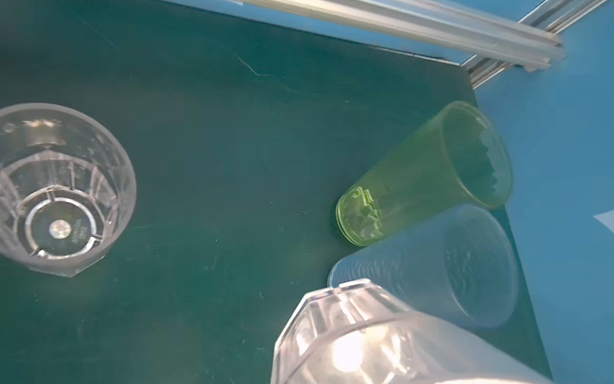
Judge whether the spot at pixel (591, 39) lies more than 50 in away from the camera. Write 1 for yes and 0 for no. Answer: 0
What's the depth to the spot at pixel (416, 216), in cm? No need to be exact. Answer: 31
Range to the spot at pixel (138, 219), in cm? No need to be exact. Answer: 27
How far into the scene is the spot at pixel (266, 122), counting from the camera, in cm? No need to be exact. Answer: 37
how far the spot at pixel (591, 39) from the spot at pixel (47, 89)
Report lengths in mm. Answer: 640
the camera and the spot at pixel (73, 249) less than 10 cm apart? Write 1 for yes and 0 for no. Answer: 0
